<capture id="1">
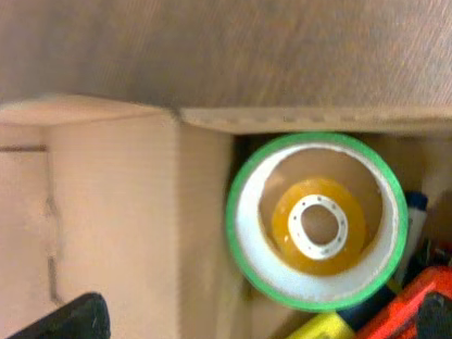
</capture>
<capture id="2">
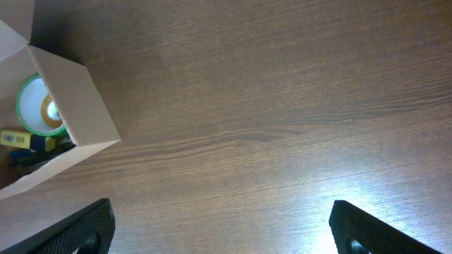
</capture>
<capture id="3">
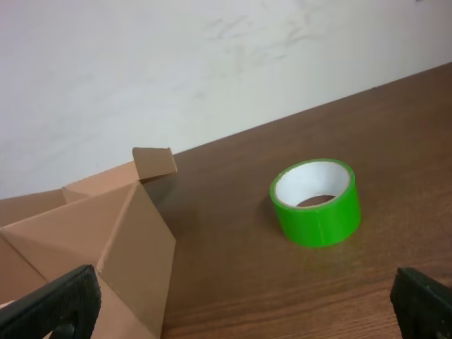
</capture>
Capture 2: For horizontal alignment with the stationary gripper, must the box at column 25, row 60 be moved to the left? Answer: no
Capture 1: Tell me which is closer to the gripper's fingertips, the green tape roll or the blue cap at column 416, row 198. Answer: green tape roll
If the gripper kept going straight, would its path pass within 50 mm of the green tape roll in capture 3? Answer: no
